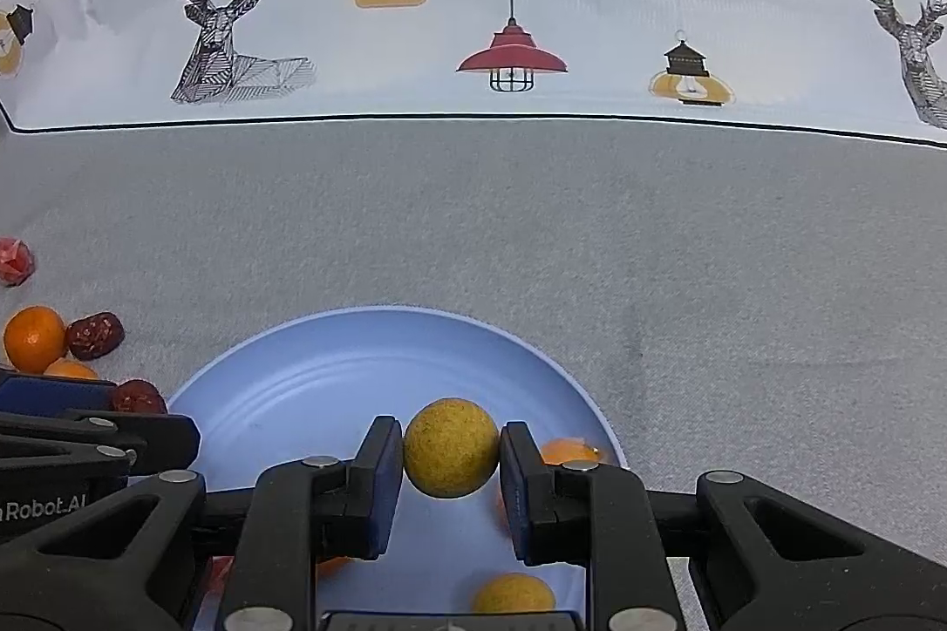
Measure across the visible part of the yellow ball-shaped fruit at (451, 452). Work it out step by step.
Actual size ≈ 2.2 cm
Edge pixels: (451, 398), (451, 498)
Size in pixels = 498 − 398 = 100 px
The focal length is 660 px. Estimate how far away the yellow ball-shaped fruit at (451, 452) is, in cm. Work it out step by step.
Distance from the camera = focal length × actual size / size in pixels = 660 × 2.2 / 100 = 14.5 cm
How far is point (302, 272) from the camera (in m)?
0.35
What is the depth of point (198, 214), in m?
0.39
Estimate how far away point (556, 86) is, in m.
0.46
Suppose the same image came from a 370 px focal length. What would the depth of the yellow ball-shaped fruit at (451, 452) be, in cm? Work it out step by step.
Distance from the camera = focal length × actual size / size in pixels = 370 × 2.2 / 100 = 8.1 cm
